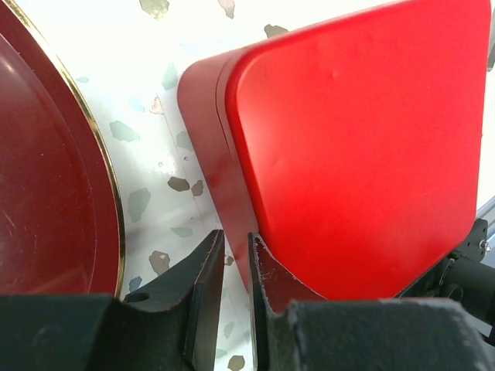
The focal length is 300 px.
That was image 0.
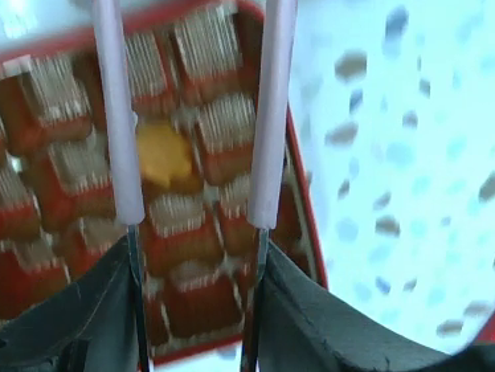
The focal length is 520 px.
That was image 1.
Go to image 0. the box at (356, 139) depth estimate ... 14.5cm
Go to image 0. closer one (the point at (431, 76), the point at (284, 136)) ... the point at (284, 136)
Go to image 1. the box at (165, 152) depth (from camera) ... 27.5cm
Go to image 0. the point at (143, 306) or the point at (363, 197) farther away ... the point at (363, 197)
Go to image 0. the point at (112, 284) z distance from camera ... 15.0cm
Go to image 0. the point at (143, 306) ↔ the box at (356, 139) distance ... 12.0cm
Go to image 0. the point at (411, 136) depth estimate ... 16.4cm
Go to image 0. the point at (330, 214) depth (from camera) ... 14.9cm
